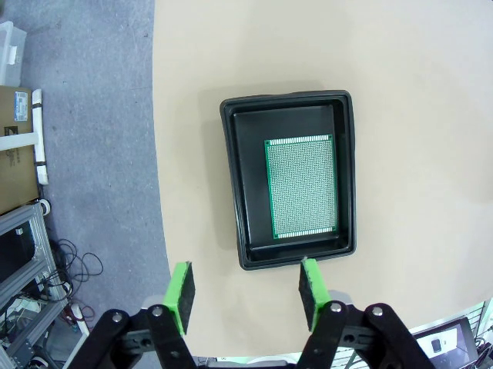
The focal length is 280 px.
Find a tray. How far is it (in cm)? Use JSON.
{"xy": [235, 177], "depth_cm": 28.5}
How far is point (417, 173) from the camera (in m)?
0.323
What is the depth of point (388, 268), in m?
0.356
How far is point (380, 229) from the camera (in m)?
0.340
